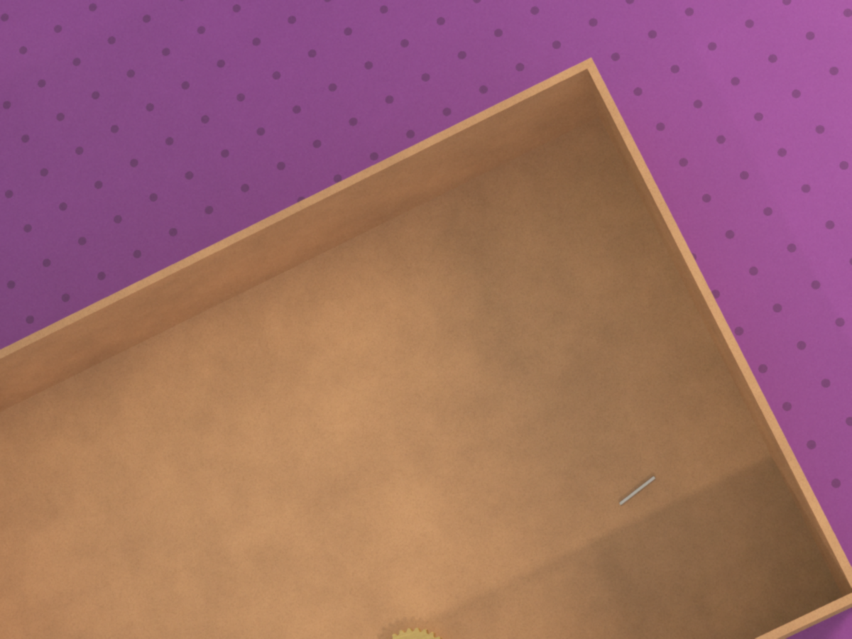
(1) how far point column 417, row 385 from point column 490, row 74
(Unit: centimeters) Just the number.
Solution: 24
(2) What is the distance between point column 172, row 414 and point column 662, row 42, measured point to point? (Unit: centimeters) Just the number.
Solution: 45
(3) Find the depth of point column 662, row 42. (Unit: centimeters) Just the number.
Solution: 149
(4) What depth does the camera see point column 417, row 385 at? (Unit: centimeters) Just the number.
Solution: 147
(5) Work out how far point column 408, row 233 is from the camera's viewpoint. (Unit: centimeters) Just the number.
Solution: 149
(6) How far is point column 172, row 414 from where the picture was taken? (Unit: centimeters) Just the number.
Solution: 150
